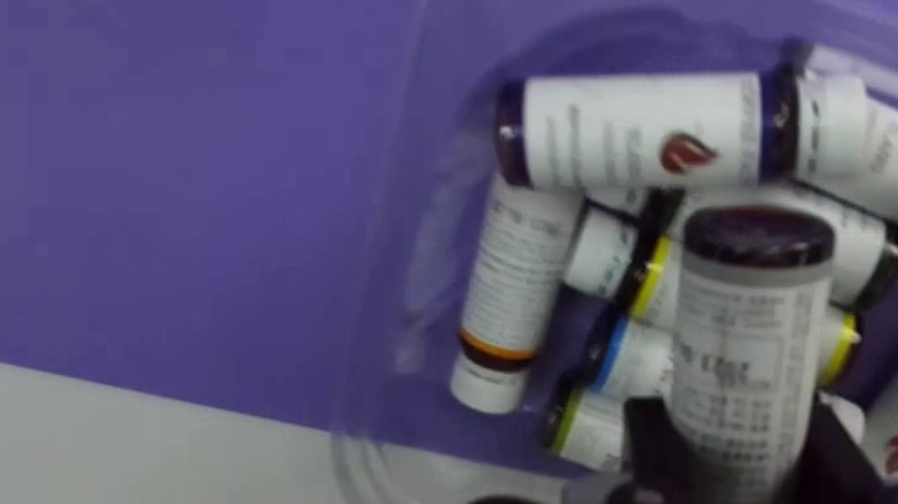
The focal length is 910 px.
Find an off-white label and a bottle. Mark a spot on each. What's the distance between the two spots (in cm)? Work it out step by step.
Off-white label: pixel (621, 129), depth ≈ 19.4 cm
Bottle: pixel (709, 129), depth ≈ 19.2 cm
Difference in the image plane ≈ 1.9 cm
Depth difference = 19.4 - 19.2 = 0.2 cm
Distance = √(difference in the image plane² + depth difference²) = √(1.9² + 0.2²) = 1.9 cm
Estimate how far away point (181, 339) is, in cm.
28.2
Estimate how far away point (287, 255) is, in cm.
26.6
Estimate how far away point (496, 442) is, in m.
0.288
